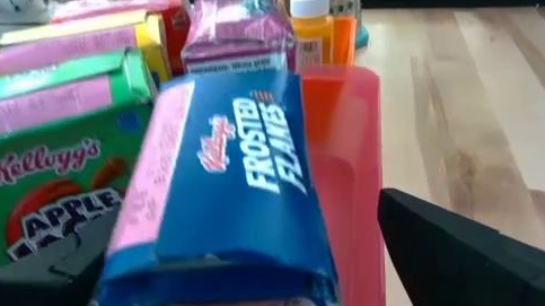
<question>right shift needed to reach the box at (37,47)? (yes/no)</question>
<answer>No.</answer>
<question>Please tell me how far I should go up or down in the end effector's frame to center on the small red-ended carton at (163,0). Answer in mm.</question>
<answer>Up by 58 mm.</answer>
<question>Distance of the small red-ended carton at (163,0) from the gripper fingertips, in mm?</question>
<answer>128 mm.</answer>
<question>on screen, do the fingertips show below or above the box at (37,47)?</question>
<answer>Below.</answer>
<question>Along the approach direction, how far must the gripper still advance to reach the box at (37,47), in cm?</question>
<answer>5.1 cm.</answer>
